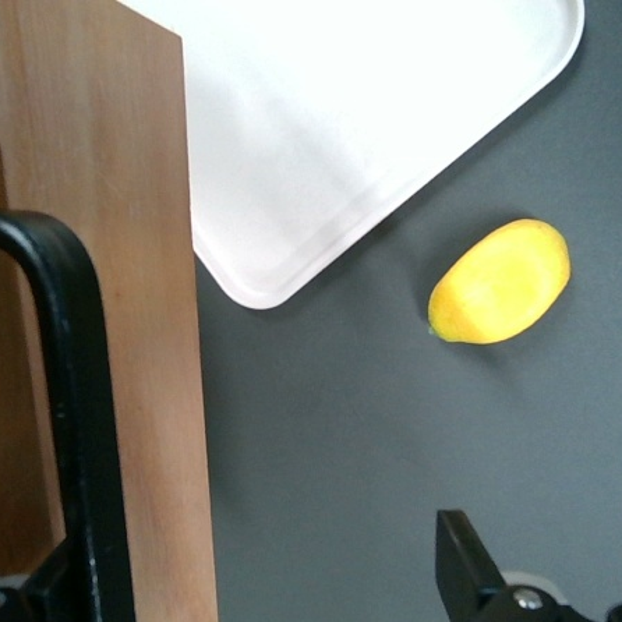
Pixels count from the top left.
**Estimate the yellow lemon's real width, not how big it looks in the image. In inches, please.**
Approx. 2.1 in

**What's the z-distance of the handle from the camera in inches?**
Approx. 4.2 in

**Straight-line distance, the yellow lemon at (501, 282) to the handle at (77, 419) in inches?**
Approx. 9.5 in

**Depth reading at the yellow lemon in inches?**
Approx. 11.4 in

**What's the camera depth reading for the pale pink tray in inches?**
Approx. 13.0 in

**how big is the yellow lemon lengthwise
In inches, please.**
Approx. 3.2 in

